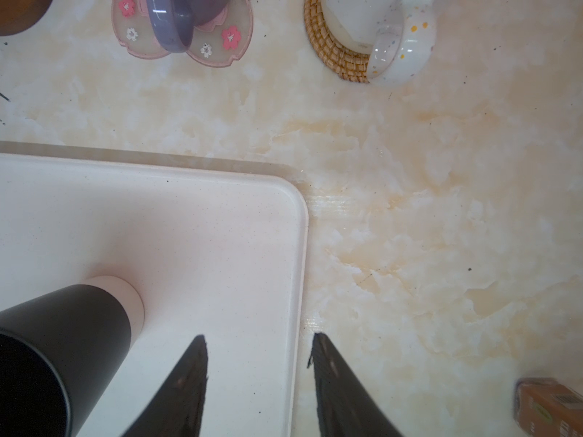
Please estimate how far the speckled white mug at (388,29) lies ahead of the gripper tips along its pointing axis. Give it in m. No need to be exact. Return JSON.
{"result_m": 0.11}
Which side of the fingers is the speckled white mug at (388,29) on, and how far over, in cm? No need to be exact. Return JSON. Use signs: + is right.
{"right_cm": 7}
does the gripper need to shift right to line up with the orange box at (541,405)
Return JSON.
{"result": true}
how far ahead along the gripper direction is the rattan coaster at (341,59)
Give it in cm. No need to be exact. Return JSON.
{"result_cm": 17}
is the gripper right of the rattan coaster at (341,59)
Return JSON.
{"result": false}
